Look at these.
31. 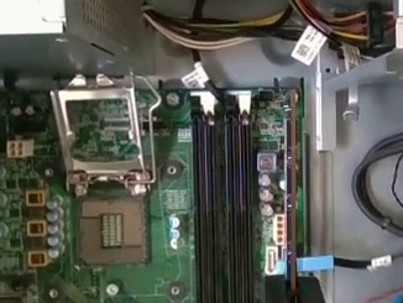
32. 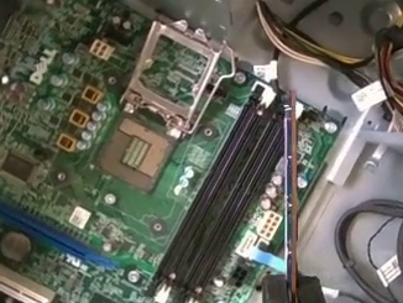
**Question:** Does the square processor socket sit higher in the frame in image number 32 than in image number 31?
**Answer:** Yes

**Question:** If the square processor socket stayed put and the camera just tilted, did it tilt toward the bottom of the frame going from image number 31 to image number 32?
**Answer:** Yes

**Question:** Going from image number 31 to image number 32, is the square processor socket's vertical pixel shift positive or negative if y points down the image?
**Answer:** Negative

